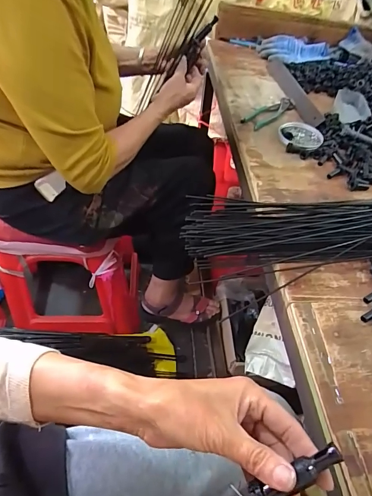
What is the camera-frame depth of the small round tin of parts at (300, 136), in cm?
71.6
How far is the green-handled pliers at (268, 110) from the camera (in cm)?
76.6
